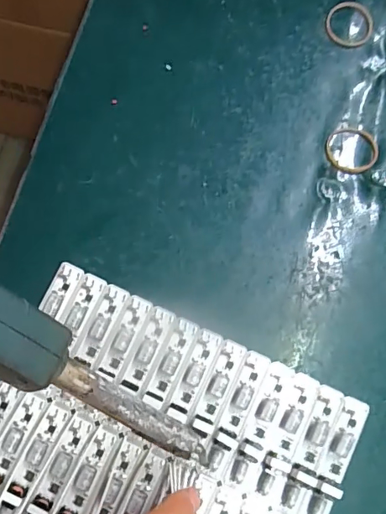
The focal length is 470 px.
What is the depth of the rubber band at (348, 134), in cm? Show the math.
Edges: (324, 150), (379, 150)
Actual size ≈ 3.3 cm
Size in the image = 379 - 324 = 55 px
Depth = focal length × actual size / size in the image = 470 × 3.3 / 55 = 28.2 cm
